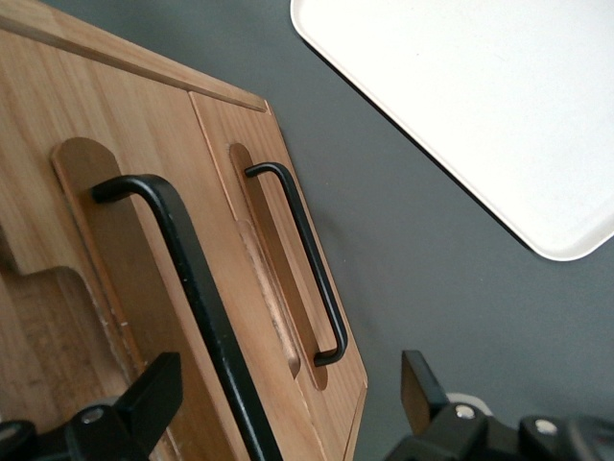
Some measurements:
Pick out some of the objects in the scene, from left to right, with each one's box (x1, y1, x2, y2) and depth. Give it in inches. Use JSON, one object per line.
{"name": "wooden cabinet", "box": [0, 0, 366, 460], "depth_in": 5.3}
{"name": "white tray", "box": [292, 0, 614, 260], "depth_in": 13.5}

